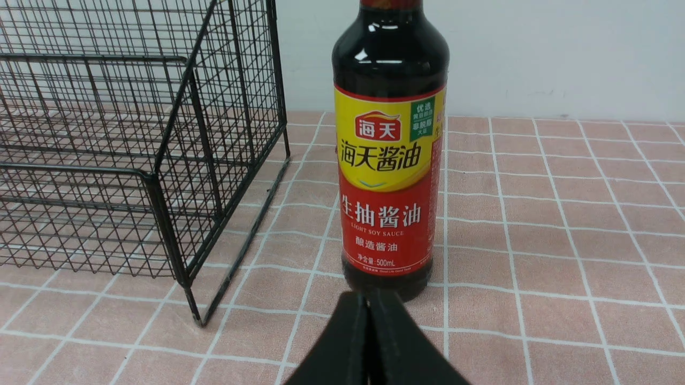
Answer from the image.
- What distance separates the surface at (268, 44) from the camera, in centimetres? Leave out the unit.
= 46.5
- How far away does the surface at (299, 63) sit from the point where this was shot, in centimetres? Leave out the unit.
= 59.9
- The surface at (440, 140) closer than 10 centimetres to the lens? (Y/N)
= N.
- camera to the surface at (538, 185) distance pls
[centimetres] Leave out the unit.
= 46.9
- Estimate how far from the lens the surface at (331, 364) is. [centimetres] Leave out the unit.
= 8.1
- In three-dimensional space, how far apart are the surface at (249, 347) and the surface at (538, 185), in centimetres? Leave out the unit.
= 30.8
